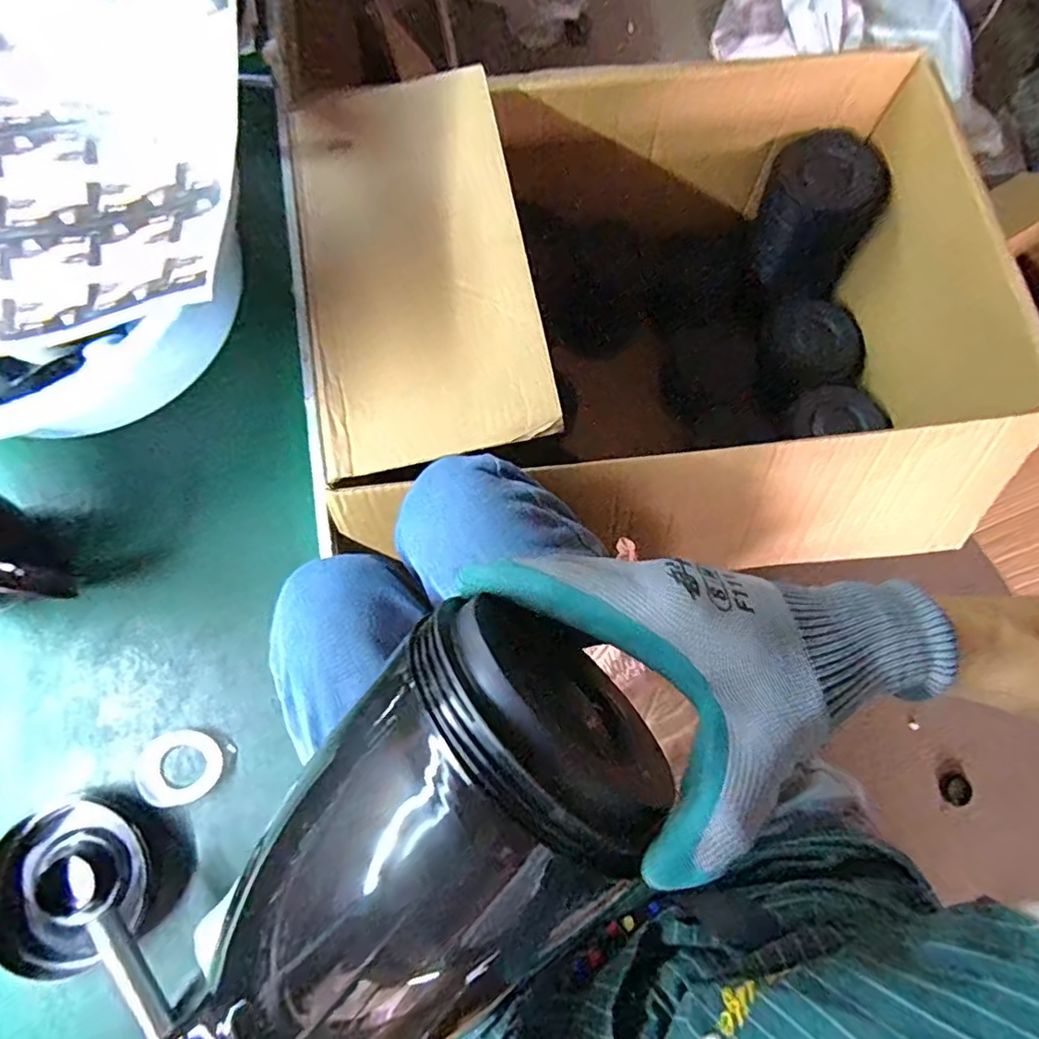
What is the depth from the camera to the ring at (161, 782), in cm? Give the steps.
Edge pixels: (135, 768), (226, 768)
Actual span across the view ≈ 7.3 cm
Span in pixels = 226 − 135 = 91 px
Focal length ≈ 600 px
Depth = focal length × actual span / span in pixels = 600 × 7.3 / 91 = 48.1 cm
